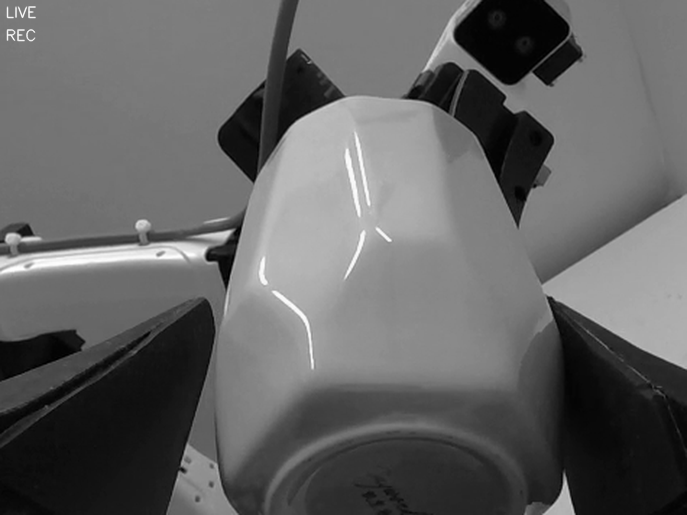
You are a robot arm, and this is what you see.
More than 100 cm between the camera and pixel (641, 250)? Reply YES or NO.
NO

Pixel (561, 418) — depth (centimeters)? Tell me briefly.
Looks like 11.0 cm.

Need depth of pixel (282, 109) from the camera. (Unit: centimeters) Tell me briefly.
About 30.1 cm from the camera.

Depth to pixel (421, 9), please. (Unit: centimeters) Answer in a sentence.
That's 72.0 cm.

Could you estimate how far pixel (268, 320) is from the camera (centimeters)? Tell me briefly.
10.4 cm from the camera.

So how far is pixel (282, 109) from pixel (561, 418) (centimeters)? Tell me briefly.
Roughly 23.2 cm in a straight line.

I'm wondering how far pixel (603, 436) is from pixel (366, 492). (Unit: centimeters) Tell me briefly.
Straight line: 4.4 cm.

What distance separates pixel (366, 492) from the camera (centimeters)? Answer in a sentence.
It's 9.8 cm away.

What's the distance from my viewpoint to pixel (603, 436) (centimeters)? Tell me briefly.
Approximately 9.9 cm.

